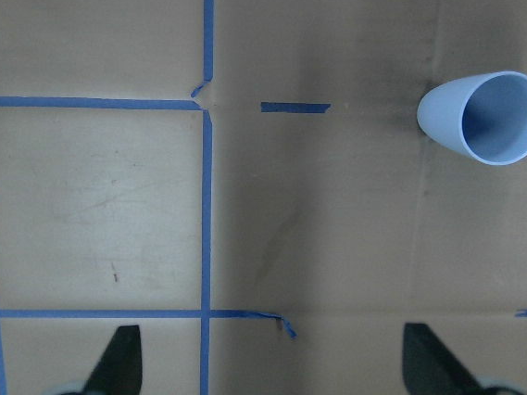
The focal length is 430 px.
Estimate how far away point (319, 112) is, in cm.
45.7
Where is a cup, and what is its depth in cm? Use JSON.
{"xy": [481, 116], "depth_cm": 43.7}
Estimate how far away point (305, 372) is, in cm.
52.0
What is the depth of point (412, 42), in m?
0.446
